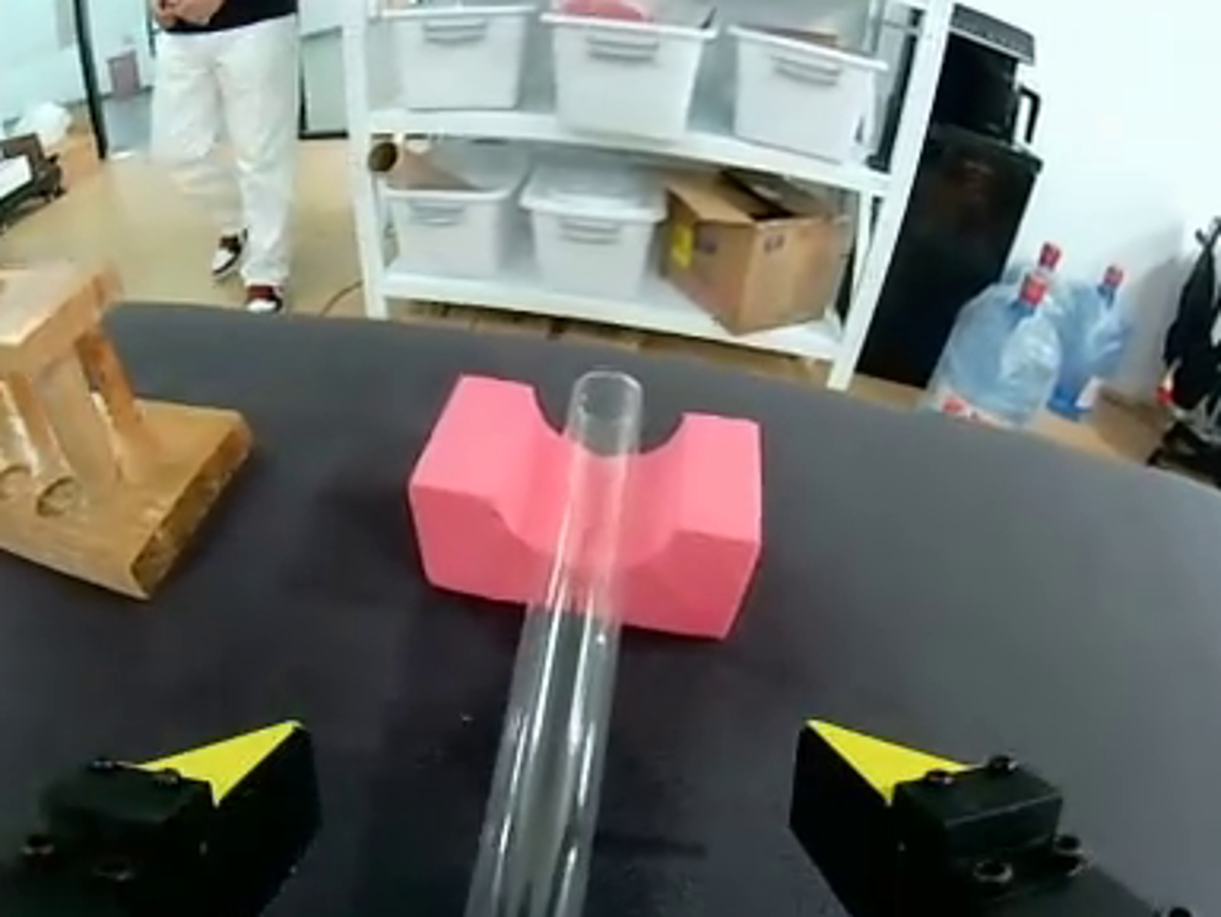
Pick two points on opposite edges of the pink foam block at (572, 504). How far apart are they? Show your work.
Real span ~ 7.9 cm
Endpoints: (410, 477), (760, 536)
Span in pixels = sqrt((760 - 410)**2 + (536 - 477)**2) = 355 px
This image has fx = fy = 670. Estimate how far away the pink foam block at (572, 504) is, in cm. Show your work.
Distance = focal length * real span / span in pixels = 670 * 7.9 / 355 = 14.9 cm
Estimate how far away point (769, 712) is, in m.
0.153
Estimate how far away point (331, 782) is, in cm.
13.3
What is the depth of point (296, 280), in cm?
184.3
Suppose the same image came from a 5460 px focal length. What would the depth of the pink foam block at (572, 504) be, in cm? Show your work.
Distance = focal length * real span / span in pixels = 5460 * 7.9 / 355 = 121.5 cm
